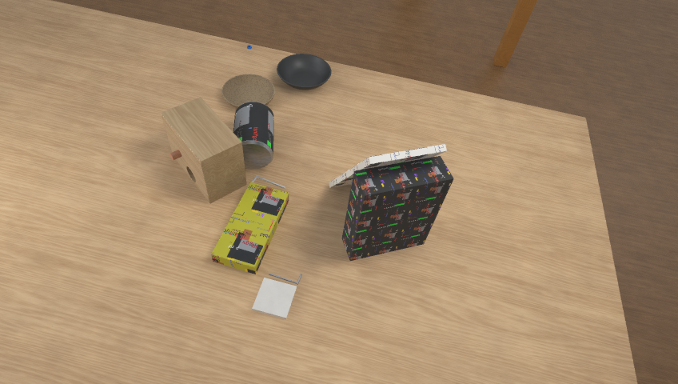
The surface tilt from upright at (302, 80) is 90°.
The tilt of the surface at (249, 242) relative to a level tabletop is 0°.
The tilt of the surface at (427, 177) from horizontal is 0°.
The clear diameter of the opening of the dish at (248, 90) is 11 cm.
